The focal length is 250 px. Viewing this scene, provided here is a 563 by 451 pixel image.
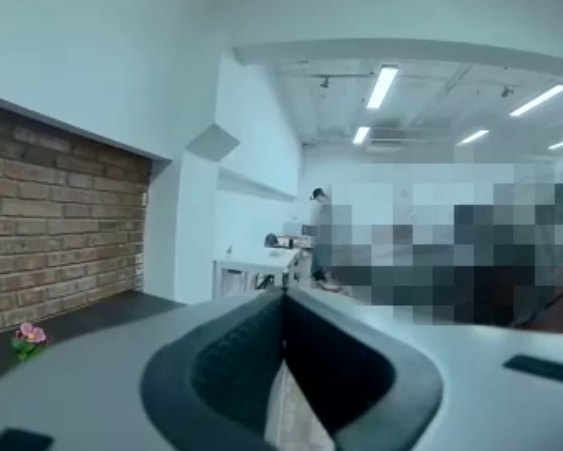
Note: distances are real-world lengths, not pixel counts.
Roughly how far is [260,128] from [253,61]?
1215mm

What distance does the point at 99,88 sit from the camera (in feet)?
2.157

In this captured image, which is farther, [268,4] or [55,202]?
[268,4]

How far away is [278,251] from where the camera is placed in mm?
2581

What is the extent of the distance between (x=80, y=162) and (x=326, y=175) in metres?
4.308

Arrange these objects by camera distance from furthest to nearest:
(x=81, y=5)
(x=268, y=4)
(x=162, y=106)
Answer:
(x=268, y=4) → (x=162, y=106) → (x=81, y=5)

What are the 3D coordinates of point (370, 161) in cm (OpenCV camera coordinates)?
(171.6, -118.2, 449.5)

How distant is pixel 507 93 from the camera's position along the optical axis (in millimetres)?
2470

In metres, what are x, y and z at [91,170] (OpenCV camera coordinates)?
(-0.759, -0.182, 0.837)

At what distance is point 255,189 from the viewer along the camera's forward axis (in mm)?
3093

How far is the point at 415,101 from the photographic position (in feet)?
11.714

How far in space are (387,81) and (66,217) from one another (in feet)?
10.665

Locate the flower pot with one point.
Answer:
[30, 337]

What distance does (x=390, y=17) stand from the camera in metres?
1.005

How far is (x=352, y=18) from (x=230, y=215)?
78.01 inches

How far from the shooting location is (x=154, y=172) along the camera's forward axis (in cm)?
119.2

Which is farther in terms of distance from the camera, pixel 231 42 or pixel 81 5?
pixel 231 42

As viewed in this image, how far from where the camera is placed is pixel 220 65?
3.551 ft
